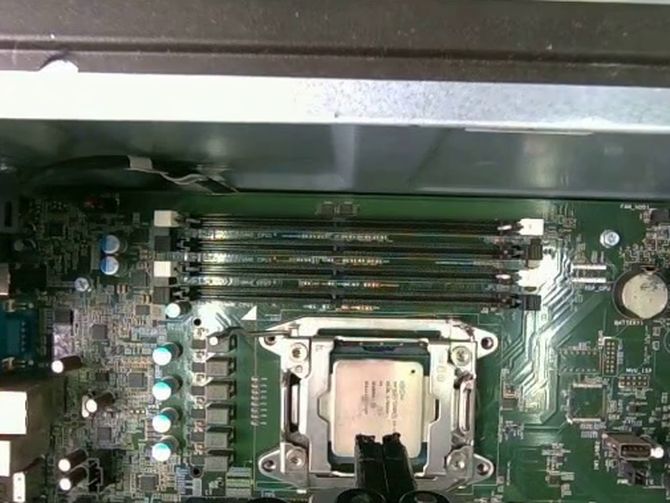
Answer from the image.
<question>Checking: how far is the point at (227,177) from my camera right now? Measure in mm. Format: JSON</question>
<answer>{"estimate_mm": 216}</answer>
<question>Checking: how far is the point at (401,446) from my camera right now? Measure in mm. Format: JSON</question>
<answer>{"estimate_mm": 154}</answer>
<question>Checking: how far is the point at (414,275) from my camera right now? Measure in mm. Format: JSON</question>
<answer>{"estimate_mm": 228}</answer>
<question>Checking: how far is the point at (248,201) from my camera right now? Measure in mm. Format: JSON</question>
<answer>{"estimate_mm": 233}</answer>
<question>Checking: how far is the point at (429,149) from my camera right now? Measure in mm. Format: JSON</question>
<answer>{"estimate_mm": 151}</answer>
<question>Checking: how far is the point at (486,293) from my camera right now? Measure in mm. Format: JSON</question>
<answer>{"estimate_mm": 226}</answer>
